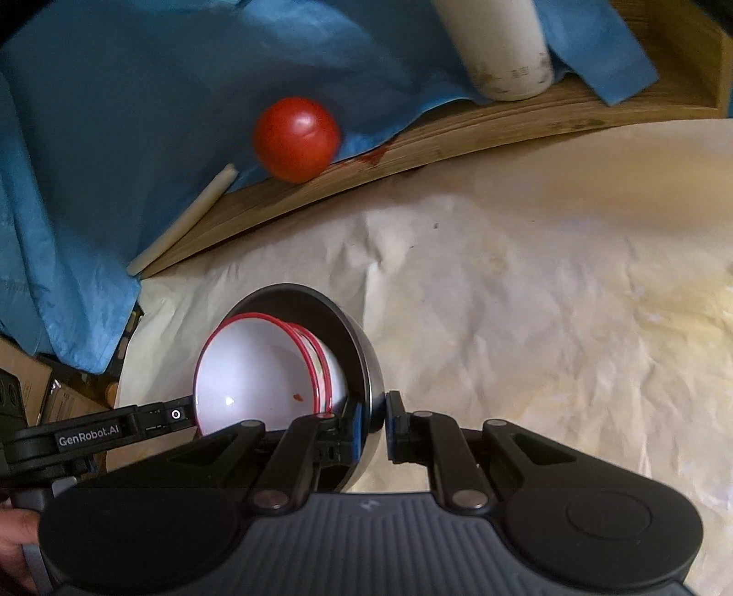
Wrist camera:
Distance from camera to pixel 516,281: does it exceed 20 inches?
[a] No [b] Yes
a
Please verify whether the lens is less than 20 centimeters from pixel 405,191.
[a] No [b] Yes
a
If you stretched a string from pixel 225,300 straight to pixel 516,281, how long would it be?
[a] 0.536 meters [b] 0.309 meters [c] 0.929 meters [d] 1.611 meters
b
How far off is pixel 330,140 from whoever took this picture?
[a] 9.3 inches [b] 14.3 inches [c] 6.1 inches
a
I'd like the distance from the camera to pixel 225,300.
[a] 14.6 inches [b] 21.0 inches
a
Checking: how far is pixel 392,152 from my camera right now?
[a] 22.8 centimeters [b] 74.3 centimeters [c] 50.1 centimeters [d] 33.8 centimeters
a
